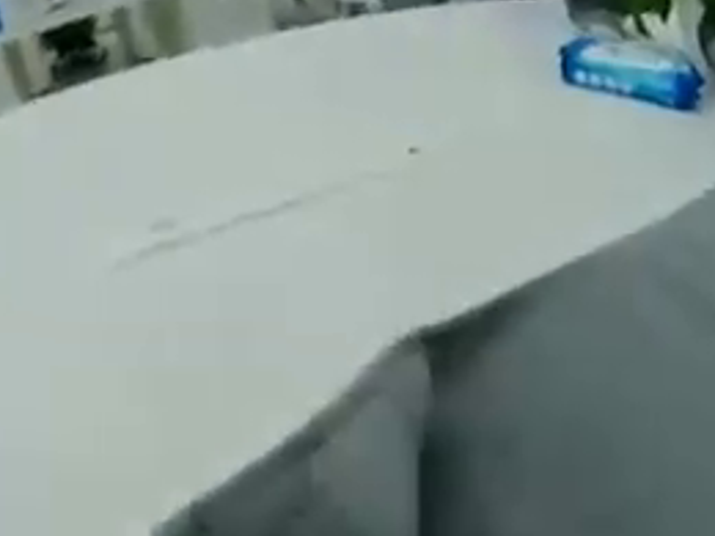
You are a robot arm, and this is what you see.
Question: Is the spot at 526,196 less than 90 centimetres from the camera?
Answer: Yes

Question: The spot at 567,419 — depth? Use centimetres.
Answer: 23 centimetres

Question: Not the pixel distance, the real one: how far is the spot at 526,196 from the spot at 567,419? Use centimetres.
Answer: 19 centimetres

